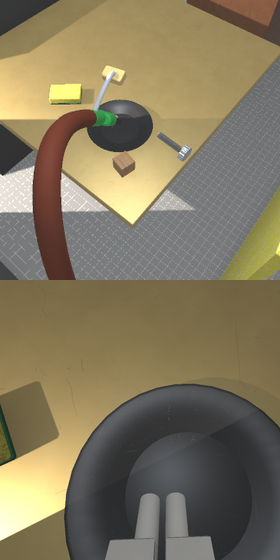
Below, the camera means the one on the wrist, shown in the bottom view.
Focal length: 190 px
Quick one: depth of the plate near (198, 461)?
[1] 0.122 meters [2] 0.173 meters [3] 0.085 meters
2

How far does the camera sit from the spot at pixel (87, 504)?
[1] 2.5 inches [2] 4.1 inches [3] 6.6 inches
3

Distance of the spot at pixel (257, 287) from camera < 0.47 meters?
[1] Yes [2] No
1

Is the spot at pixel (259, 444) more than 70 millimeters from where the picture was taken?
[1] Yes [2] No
1

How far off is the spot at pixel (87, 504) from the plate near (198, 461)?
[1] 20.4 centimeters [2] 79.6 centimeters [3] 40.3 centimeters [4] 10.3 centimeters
4

